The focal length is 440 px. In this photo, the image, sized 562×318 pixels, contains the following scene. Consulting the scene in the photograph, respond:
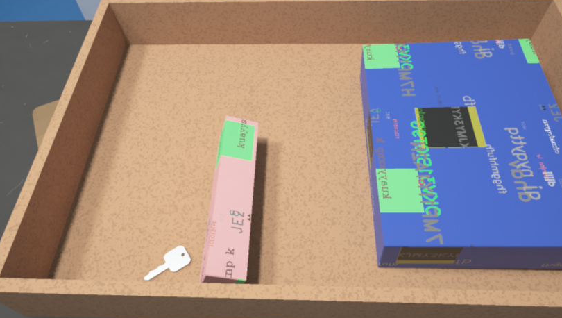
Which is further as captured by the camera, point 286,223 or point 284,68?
point 284,68

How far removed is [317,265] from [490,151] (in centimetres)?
21.1

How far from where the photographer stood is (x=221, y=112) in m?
0.57

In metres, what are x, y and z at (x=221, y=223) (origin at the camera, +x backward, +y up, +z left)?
(-0.426, -0.062, 0.057)

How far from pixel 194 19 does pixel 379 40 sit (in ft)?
0.85

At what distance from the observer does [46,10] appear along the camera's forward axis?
2.22m

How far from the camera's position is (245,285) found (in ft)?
1.21

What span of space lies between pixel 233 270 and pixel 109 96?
0.32m

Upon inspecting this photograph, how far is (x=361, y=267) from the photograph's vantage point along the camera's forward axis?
449mm

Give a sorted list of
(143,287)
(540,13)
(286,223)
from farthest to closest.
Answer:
(540,13)
(286,223)
(143,287)

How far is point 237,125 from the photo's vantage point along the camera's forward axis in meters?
0.50

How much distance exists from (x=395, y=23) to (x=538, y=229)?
1.079ft

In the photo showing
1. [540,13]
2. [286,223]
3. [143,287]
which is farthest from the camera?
[540,13]

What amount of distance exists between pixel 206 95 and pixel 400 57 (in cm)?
25.2

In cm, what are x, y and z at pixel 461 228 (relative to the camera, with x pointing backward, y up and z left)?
(-40.9, -6.3, -16.5)

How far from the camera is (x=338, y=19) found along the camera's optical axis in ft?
1.97

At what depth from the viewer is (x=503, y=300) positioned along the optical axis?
356 millimetres

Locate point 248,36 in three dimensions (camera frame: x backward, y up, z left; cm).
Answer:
(-63.1, 17.4, 4.6)

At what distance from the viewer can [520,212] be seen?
41.3 cm

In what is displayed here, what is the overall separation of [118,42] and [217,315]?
16.23 inches

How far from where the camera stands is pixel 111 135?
55.5cm

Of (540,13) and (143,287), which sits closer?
(143,287)
